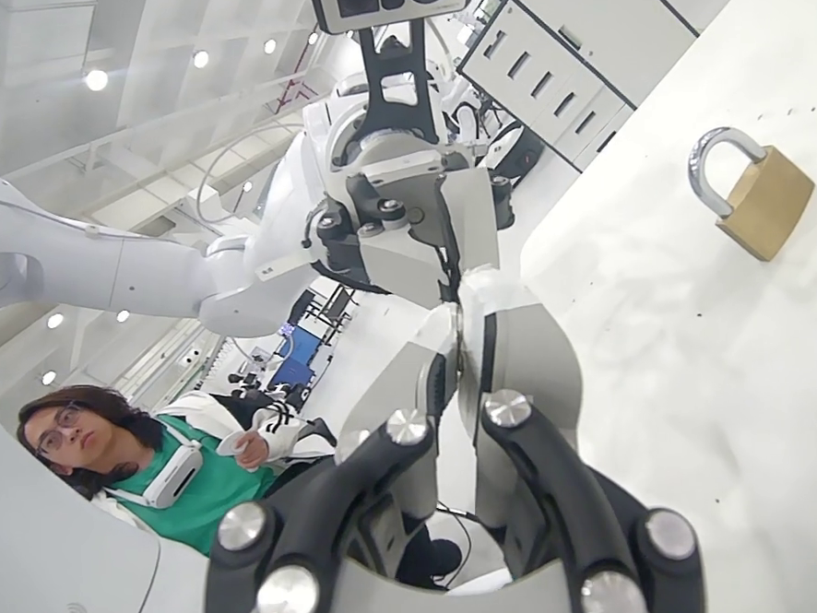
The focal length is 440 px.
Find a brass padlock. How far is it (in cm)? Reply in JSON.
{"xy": [764, 206], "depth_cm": 20.2}
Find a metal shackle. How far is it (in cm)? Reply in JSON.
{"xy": [723, 135], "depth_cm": 20.3}
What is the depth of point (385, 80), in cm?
24.2
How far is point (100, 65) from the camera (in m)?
3.679
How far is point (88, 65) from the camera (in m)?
3.567
